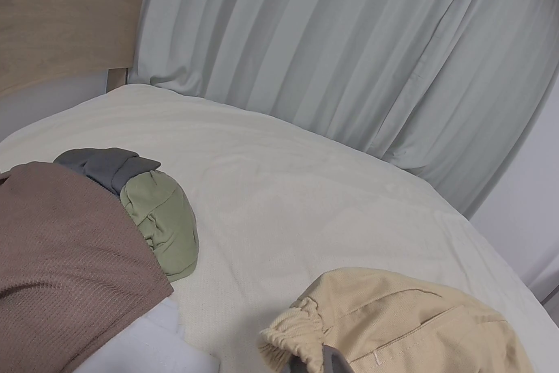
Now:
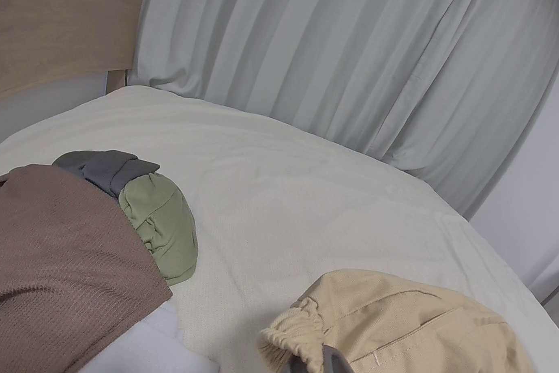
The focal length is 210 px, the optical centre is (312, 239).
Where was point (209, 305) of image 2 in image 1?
[210, 302]
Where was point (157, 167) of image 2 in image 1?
[158, 164]
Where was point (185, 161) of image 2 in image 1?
[186, 159]
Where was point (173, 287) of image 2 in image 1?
[174, 283]
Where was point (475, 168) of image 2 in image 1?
[475, 167]
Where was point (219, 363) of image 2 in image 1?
[220, 359]
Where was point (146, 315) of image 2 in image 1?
[147, 310]
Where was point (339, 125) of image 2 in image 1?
[340, 123]
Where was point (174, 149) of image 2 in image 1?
[174, 147]
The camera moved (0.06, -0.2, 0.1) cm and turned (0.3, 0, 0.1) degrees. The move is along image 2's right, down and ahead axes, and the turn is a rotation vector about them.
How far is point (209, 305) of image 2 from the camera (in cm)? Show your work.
In image 1: (210, 302)
Lens distortion: too large to triangulate
Depth by eye: about 18.0 cm
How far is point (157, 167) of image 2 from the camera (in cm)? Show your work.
In image 1: (158, 164)
Lens distortion: too large to triangulate
Depth by eye: about 24.7 cm
